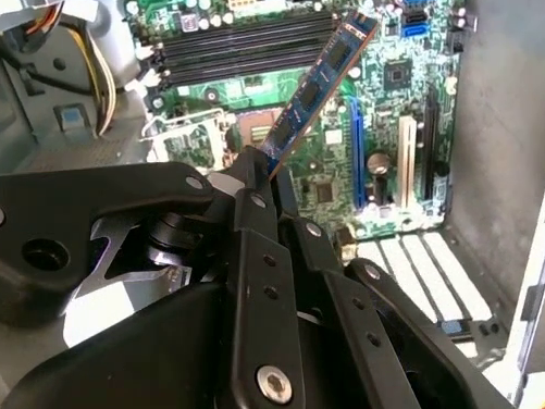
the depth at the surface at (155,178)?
0.101m

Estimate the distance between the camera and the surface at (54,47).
0.314m

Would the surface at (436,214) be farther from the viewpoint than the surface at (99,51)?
yes

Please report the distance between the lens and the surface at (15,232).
0.067m

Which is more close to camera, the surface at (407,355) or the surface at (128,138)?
the surface at (407,355)

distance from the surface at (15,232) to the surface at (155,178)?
0.038m

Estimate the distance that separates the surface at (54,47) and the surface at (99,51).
0.034m

